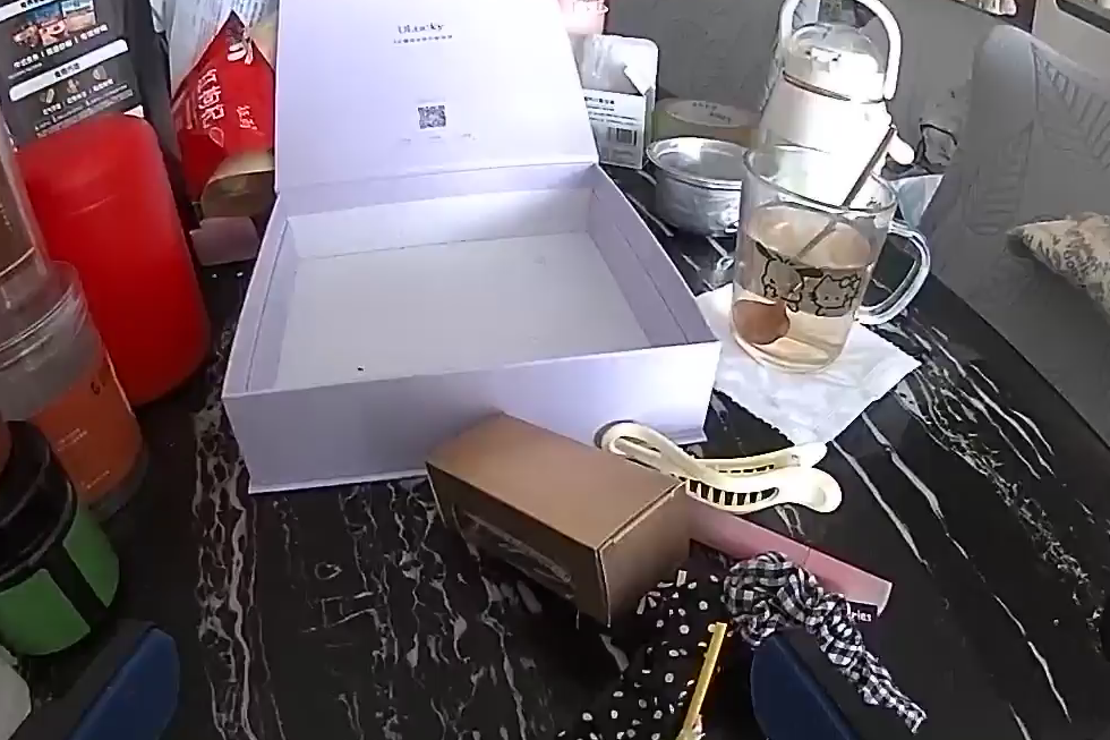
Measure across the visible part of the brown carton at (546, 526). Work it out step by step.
Physical size ≈ 5.3 cm
Opposite edges: (520, 570), (595, 448)
Apparent size = √((595 − 520)² + (570 − 448)²) = 143 px
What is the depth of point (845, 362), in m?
0.36
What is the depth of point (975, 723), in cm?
20.1
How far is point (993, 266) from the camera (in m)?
0.51
